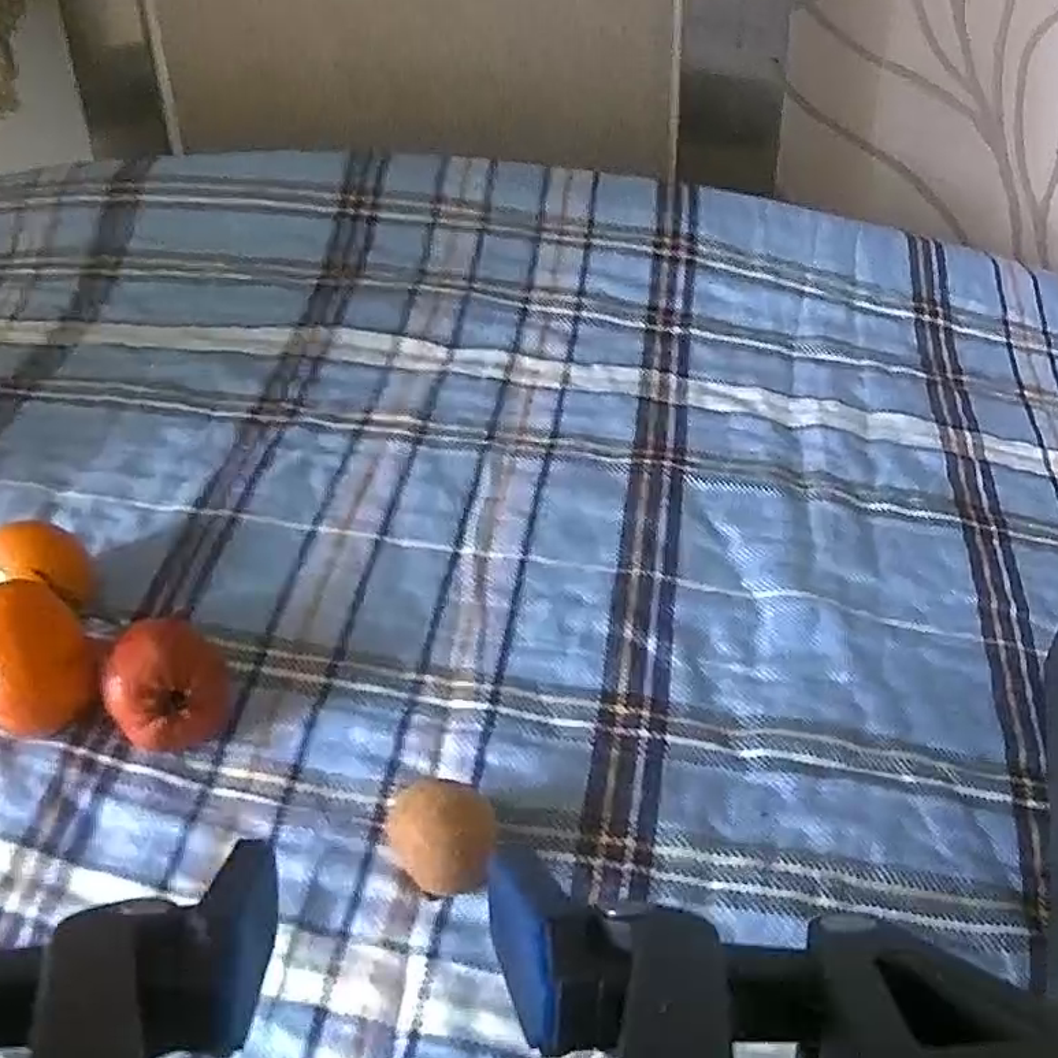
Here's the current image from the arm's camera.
If you spun the picture half a turn, which of the small yellow-brown fruit at (435, 821) or the tangerine at (18, 642) would sit lower in the frame?
the tangerine

If the small yellow-brown fruit at (435, 821) were nudged slightly leftward in the image, would it get farther sideways from the tangerine at (18, 642)?
no

In which direction, leftward or rightward from the camera, would a sideways sweep of the small yellow-brown fruit at (435, 821) bring it into contact with the tangerine at (18, 642)?
leftward

